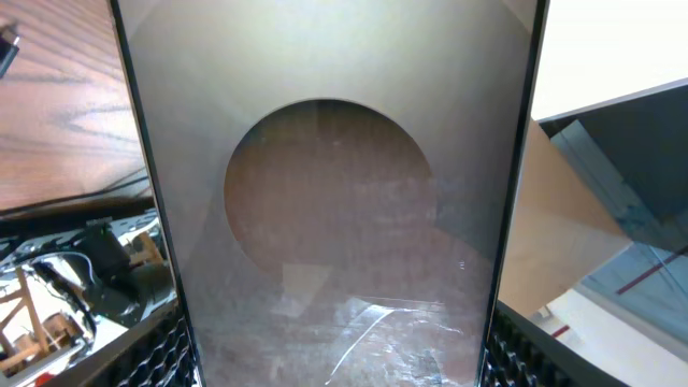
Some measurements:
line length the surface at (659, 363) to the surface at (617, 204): 85 cm.
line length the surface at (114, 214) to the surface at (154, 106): 52 cm.
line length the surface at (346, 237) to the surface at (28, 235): 46 cm.
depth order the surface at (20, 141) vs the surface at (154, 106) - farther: The surface at (20, 141).
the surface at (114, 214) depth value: 50 cm.
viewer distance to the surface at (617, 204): 99 cm.
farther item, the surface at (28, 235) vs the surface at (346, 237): The surface at (28, 235).
